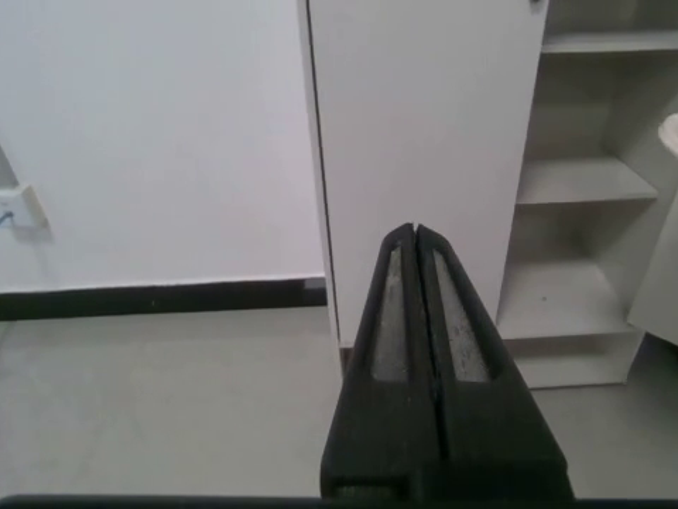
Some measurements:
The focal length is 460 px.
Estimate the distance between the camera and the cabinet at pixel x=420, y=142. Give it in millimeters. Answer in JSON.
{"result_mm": 530}
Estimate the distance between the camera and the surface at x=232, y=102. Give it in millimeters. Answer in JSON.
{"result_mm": 775}
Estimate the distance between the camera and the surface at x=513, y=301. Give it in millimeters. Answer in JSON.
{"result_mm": 775}
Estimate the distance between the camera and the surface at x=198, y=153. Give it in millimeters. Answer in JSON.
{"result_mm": 823}
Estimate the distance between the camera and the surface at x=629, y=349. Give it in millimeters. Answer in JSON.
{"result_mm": 766}
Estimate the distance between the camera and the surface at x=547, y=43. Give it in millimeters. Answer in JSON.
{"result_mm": 517}
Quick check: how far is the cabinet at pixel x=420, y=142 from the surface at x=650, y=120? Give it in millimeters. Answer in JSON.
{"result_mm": 386}
